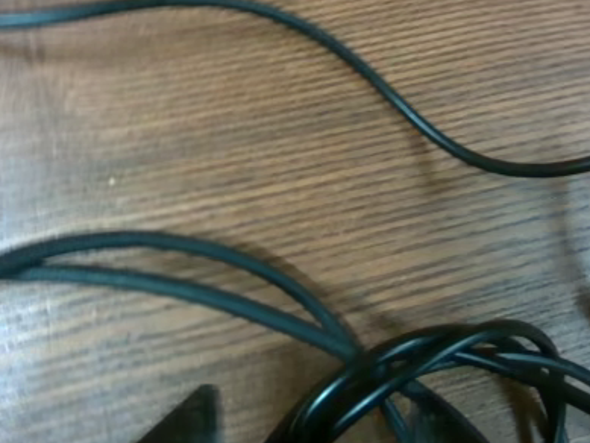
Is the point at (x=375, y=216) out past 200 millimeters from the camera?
No
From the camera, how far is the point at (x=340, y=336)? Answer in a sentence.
From the lens, the point at (x=340, y=336) is about 126 millimeters away.
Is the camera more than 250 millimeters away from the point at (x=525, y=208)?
No
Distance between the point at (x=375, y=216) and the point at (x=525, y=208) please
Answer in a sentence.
The direct distance between the point at (x=375, y=216) and the point at (x=525, y=208) works out to 43 millimeters.
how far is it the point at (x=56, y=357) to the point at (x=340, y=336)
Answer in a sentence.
The point at (x=340, y=336) lies at a distance from the point at (x=56, y=357) of about 70 millimeters.
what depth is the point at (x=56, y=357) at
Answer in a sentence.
Looking through the camera, the point at (x=56, y=357) is about 122 millimeters away.
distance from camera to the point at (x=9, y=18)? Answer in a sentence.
The camera's distance to the point at (x=9, y=18) comes out to 131 millimeters.
